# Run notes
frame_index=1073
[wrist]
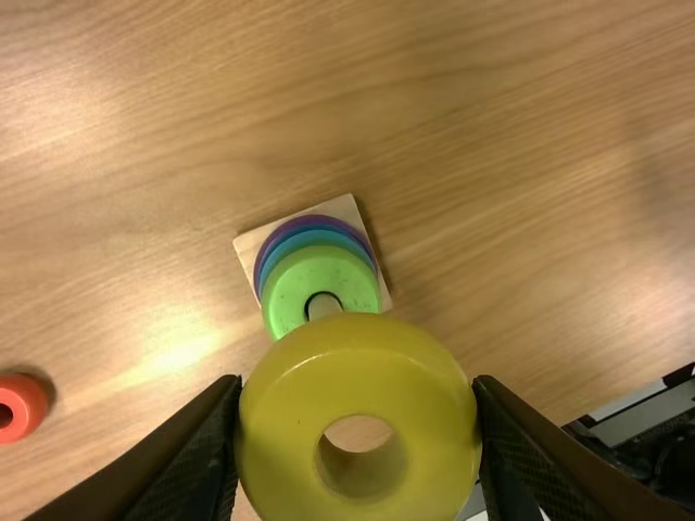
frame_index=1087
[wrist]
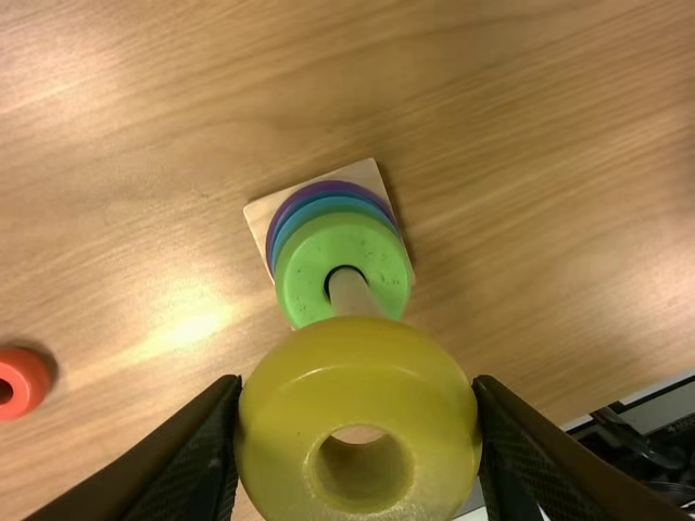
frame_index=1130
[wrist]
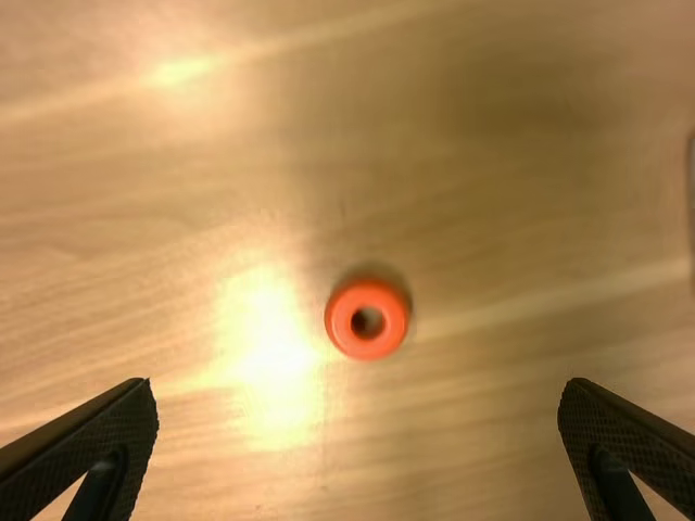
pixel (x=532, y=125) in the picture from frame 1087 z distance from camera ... 28.0 centimetres
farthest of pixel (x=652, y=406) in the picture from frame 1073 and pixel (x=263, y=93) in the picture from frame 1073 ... pixel (x=652, y=406) in the picture from frame 1073
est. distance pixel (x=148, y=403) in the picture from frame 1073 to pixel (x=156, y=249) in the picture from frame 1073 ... 10.9 centimetres
